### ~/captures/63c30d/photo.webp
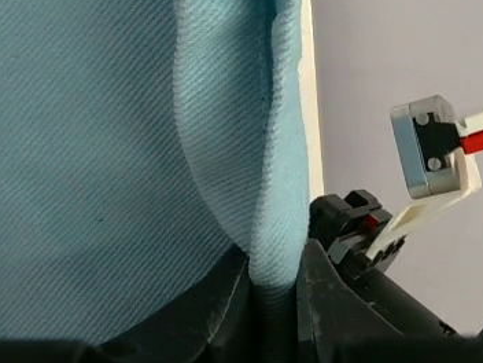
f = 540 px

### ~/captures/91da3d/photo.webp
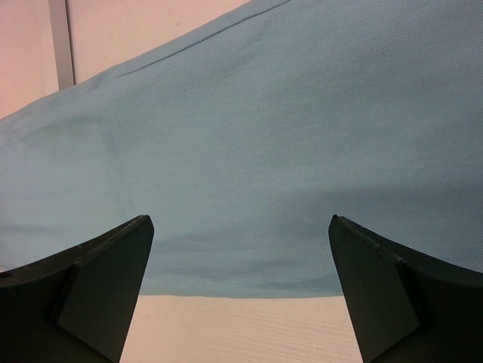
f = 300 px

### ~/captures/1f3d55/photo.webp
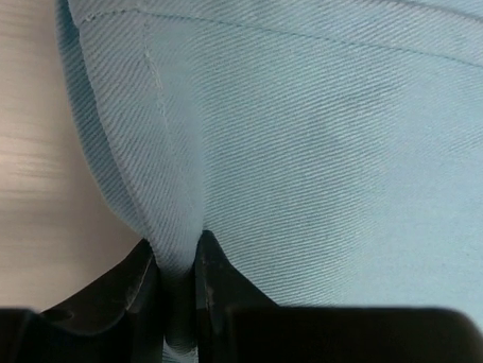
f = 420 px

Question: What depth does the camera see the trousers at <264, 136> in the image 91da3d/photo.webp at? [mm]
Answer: 249 millimetres.

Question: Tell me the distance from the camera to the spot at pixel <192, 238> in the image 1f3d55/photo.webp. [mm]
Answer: 140 millimetres.

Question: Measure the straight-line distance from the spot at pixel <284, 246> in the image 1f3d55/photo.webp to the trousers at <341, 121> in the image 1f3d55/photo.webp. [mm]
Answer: 51 millimetres.

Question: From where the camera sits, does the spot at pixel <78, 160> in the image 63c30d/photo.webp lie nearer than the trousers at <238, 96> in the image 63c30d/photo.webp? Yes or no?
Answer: No.

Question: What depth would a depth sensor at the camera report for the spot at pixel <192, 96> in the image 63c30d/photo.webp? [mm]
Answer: 133 millimetres.

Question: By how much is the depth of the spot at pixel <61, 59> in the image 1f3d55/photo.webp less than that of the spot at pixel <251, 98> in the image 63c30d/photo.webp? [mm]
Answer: 21 millimetres.

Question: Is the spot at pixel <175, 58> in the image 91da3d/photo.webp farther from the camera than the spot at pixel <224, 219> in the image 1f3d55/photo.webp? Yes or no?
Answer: Yes.

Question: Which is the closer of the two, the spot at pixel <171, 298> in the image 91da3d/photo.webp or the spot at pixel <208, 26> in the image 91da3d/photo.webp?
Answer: The spot at pixel <208, 26> in the image 91da3d/photo.webp.

